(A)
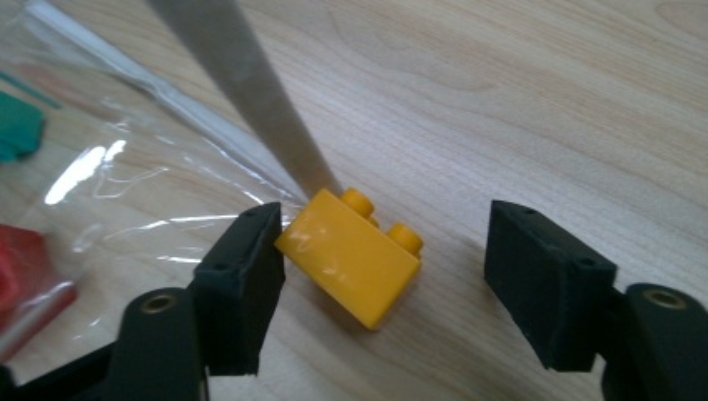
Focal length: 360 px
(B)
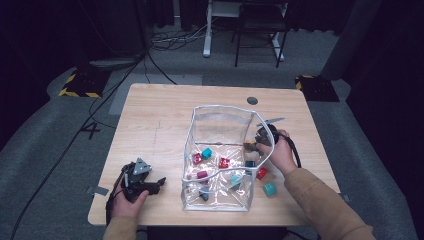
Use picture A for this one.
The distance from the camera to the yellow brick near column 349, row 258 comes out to 8.6 cm.
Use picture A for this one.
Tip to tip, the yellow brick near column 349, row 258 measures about 3.0 cm.
